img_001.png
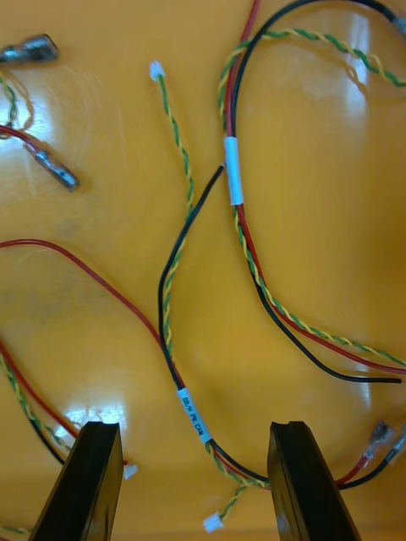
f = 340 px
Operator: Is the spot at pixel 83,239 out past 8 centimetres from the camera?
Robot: Yes.
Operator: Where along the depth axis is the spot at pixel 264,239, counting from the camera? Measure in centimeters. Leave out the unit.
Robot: 12.5
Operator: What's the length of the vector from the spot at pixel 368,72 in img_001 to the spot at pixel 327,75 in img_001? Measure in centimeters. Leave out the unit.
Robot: 1.4
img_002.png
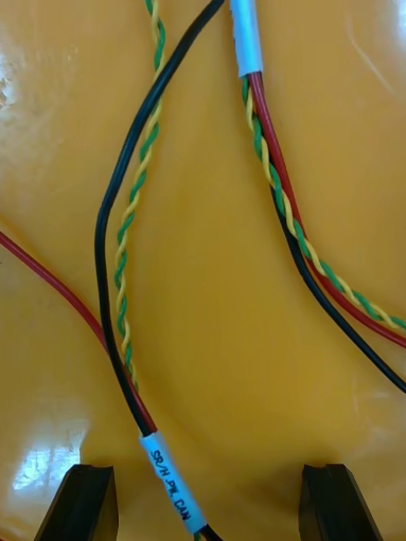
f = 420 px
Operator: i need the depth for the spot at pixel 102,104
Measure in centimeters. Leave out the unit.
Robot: 8.1
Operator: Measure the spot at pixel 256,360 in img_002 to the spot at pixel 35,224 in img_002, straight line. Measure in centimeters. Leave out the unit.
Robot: 5.6
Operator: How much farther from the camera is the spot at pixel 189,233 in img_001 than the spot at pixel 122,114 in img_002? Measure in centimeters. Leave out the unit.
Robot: 4.4
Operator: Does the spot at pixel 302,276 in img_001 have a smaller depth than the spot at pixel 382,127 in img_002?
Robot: No.
